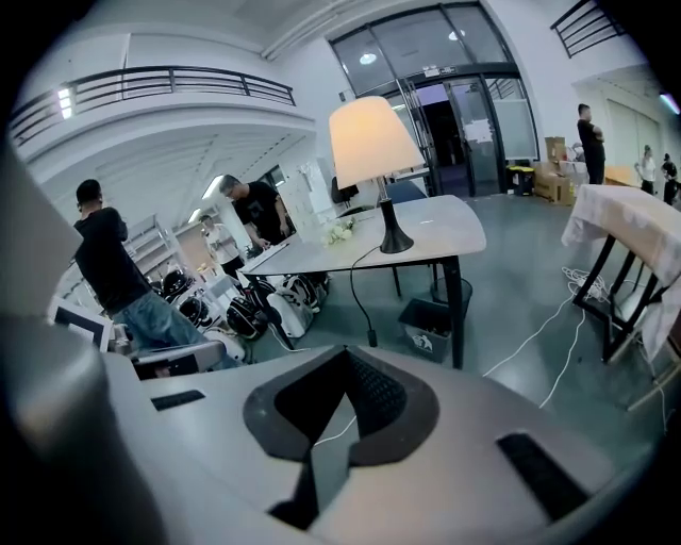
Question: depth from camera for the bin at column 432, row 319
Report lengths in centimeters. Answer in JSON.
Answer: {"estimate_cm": 79.4}

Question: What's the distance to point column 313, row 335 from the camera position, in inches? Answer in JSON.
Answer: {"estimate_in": 49.2}

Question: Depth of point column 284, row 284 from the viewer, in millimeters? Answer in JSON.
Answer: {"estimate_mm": 1331}

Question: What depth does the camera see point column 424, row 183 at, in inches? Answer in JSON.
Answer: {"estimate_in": 96.5}

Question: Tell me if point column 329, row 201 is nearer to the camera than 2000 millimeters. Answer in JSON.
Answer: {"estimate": false}

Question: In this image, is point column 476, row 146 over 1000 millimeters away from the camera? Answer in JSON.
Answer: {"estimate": true}

